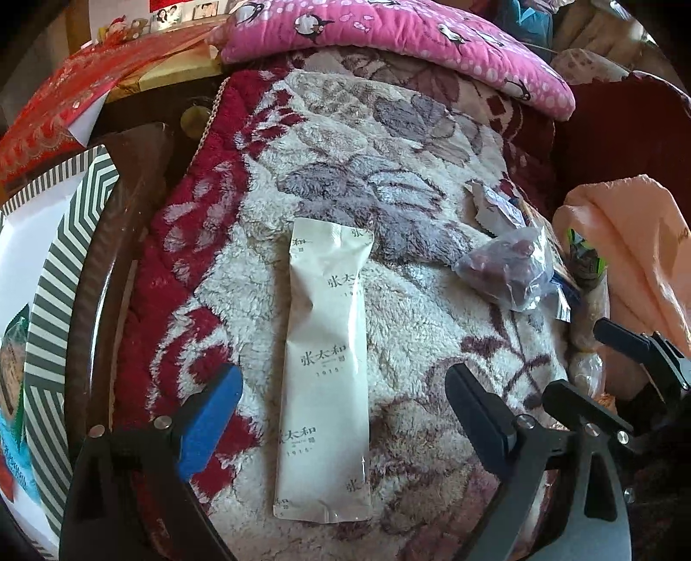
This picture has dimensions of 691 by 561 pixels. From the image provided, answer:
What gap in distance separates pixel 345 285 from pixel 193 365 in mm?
95

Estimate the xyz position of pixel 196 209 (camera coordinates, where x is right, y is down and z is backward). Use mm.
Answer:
(-106, -59, -163)

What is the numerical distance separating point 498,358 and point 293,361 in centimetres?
13.2

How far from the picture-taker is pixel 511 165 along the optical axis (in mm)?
306

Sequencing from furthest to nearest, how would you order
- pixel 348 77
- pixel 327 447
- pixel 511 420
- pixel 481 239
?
pixel 348 77 → pixel 481 239 → pixel 327 447 → pixel 511 420

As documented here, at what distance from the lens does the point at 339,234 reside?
0.493ft

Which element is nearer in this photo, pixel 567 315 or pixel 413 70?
pixel 567 315

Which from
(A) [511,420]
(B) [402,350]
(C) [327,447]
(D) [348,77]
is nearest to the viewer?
(A) [511,420]

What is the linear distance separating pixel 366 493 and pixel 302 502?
1.26 inches

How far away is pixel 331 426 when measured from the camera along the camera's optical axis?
0.117 metres

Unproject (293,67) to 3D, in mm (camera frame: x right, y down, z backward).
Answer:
(-70, -306, -263)

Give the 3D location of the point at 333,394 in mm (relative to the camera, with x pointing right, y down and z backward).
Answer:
(-5, 51, -123)

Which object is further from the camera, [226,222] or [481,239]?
[481,239]

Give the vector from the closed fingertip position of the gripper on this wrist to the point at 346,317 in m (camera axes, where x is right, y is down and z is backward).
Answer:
(0.001, -0.021, -0.001)

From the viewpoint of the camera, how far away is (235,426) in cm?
11.4

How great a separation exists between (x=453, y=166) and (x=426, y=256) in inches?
5.95

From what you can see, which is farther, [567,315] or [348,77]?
[348,77]

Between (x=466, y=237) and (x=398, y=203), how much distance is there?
0.184ft

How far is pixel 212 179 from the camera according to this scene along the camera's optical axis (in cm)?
18.2

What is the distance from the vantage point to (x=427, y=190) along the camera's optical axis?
207 mm

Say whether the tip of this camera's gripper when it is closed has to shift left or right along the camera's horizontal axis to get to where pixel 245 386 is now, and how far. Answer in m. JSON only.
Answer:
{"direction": "left", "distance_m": 0.051}

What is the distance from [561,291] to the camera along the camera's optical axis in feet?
0.507

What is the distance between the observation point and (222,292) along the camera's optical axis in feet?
0.466

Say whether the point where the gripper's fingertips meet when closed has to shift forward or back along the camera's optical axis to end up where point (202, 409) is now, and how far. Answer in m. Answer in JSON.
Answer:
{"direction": "back", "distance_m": 0.054}

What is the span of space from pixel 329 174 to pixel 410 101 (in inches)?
7.20

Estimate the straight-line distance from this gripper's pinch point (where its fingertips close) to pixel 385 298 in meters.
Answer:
0.045

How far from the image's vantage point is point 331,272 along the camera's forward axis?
0.143 meters
